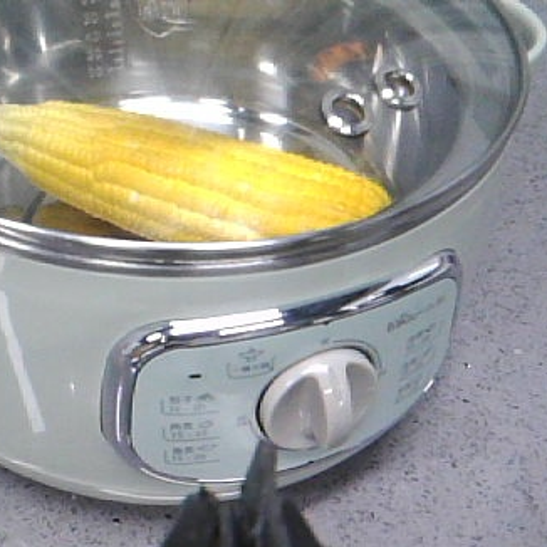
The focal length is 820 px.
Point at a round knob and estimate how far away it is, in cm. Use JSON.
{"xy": [311, 406], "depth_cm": 24.6}
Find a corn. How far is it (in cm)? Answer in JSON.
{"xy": [166, 180], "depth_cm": 30.5}
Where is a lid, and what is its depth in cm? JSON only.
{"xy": [398, 91], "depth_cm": 32.5}
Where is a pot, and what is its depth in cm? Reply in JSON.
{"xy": [118, 368], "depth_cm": 23.2}
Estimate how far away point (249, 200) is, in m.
0.29
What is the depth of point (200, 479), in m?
0.27
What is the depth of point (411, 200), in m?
0.23
